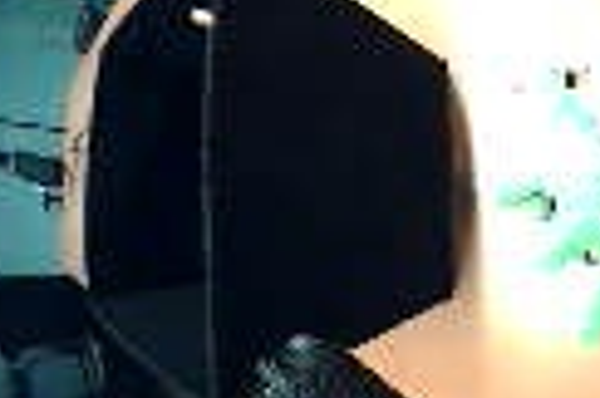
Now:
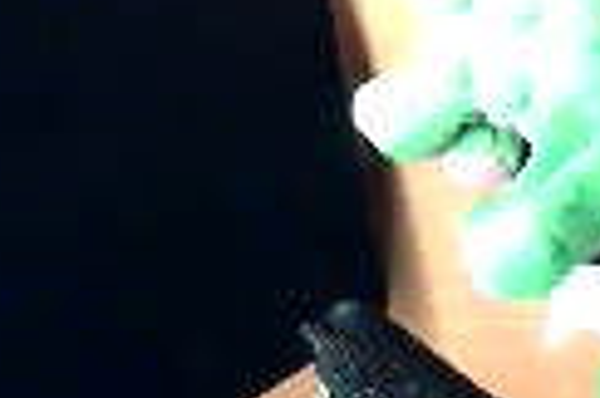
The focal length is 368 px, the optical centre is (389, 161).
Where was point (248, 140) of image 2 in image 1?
[418, 180]
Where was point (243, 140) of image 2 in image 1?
[416, 179]
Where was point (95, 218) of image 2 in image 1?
[369, 205]
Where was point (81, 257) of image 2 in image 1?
[362, 222]
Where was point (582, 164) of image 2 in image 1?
[580, 211]
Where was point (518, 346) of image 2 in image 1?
[533, 314]
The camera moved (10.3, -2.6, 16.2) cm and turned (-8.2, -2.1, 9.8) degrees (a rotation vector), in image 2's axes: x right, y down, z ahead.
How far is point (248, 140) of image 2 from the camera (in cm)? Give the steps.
Same point in image 1: (418, 180)
Lens distortion: small
Corrected for the turn = (418, 180) rotated by (8.2, 2.1, -9.8) degrees = (430, 121)
Shift in x = 430 - 248 = 182 px
Pixels from centre = 430 - 389 = 41 px
Depth = (focal length * move right - pixels from centre * move ahead) / shift = (368 * 10.3 - 41 * 16.2) / 182 = (3790.4 - 664.2) / 182 = 3126.2 / 182 = 17.2 cm
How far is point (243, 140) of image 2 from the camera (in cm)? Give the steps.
Same point in image 1: (416, 179)
Lens distortion: small
Corrected for the turn = (416, 179) rotated by (8.2, 2.1, -9.8) degrees = (428, 120)
Shift in x = 428 - 243 = 185 px
Pixels from centre = 428 - 389 = 39 px
Depth = (focal length * move right - pixels from centre * move ahead) / shift = (368 * 10.3 - 39 * 16.2) / 185 = (3790.4 - 631.8) / 185 = 3158.6 / 185 = 17.1 cm
